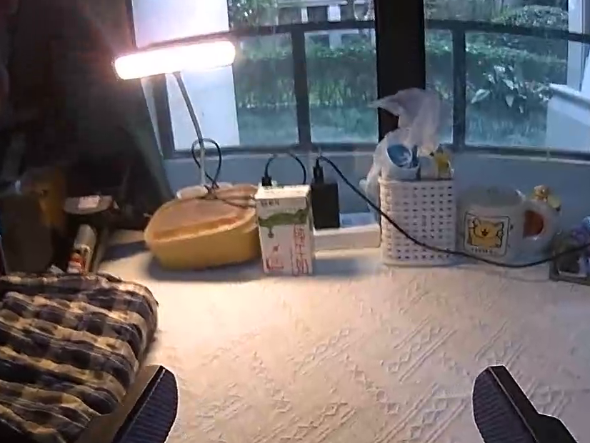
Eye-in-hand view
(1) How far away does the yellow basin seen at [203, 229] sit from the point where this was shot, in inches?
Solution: roughly 22.2 in
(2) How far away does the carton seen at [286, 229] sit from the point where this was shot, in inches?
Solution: roughly 21.6 in
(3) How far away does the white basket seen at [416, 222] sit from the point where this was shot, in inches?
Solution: roughly 21.4 in
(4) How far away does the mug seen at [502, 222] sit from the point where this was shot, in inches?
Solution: roughly 20.7 in
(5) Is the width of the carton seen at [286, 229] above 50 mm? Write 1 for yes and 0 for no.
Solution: 1
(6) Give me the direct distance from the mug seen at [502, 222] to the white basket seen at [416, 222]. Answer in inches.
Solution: roughly 4.4 in
